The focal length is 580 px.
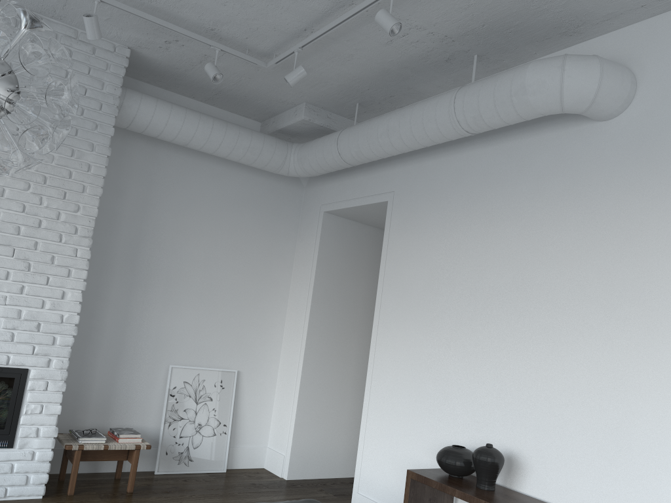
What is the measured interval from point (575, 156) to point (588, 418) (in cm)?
145

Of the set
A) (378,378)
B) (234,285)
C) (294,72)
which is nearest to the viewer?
(294,72)

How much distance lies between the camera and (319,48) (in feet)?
12.9

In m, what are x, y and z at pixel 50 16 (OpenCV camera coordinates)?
(-1.95, -1.62, 3.99)

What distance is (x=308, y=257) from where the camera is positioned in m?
5.53

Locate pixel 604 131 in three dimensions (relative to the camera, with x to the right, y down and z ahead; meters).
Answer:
(1.49, -0.66, 3.21)

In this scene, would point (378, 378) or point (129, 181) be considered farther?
point (129, 181)

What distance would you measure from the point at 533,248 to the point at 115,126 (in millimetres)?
3219

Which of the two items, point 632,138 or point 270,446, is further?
point 270,446

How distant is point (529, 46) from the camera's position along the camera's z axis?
356 cm

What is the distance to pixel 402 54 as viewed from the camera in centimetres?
387

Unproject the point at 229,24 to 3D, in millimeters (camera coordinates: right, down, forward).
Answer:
(-693, -1477, 3780)

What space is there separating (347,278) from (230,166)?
1.53m

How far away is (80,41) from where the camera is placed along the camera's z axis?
4110 millimetres

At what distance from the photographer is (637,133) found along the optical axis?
3.05 m

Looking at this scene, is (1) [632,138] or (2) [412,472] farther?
(2) [412,472]

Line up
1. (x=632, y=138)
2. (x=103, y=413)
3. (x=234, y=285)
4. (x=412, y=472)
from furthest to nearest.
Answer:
(x=234, y=285)
(x=103, y=413)
(x=412, y=472)
(x=632, y=138)

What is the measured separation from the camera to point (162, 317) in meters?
4.97

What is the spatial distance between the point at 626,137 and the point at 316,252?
2.98 m

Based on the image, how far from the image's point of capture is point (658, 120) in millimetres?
2969

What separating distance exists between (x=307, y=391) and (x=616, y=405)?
2975mm

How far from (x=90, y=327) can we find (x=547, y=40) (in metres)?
3.90

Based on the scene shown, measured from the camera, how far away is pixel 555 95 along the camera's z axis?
309cm
